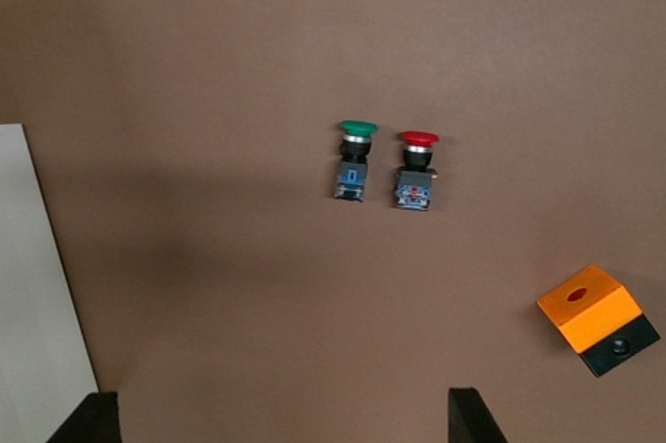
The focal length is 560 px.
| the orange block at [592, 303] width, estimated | 71 mm. |
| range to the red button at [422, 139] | 562 mm. |
